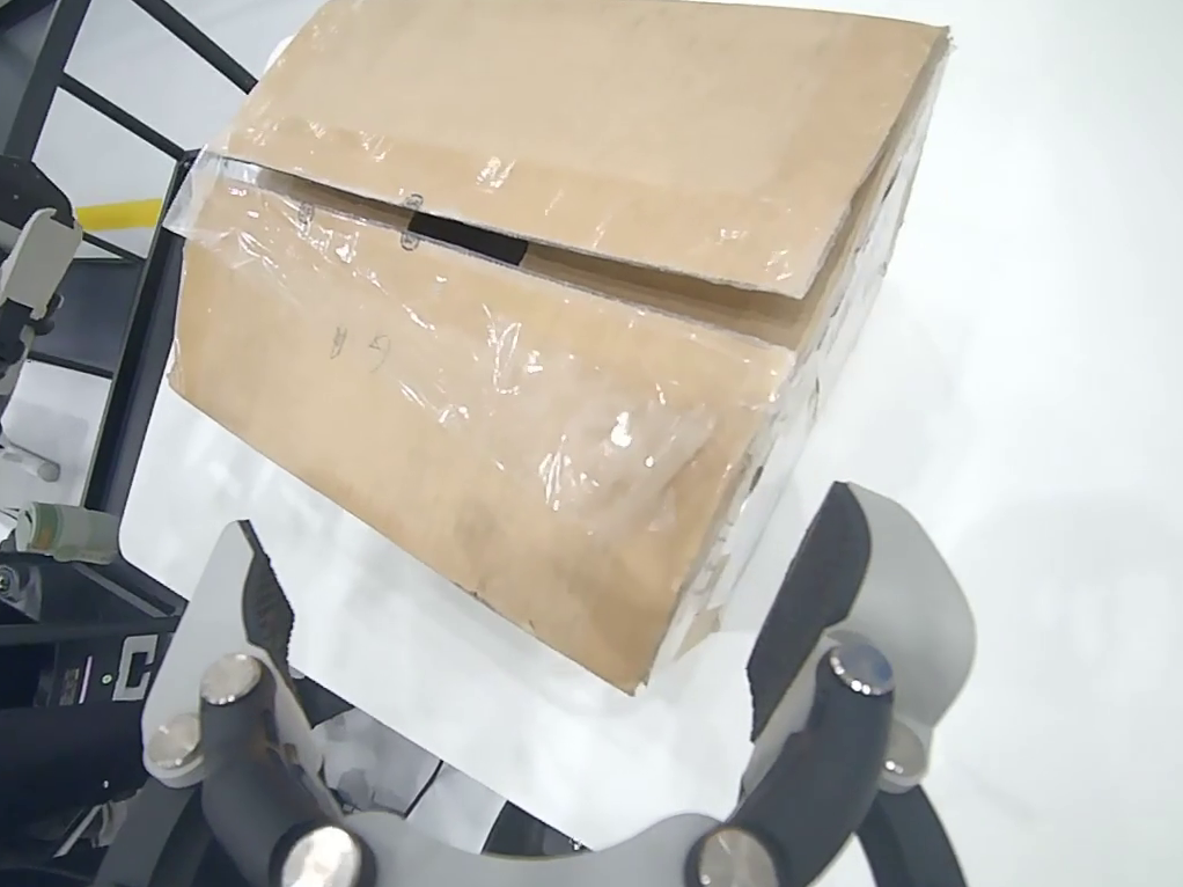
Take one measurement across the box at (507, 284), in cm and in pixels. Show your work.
Actual size ≈ 24.9 cm
Edge pixels: (388, 538), (641, 0)
Size in pixels = √((641 - 388)² + (538 - 0)²) = 595 px
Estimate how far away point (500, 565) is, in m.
0.215
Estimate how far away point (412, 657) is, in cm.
41.3
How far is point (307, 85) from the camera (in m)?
0.282
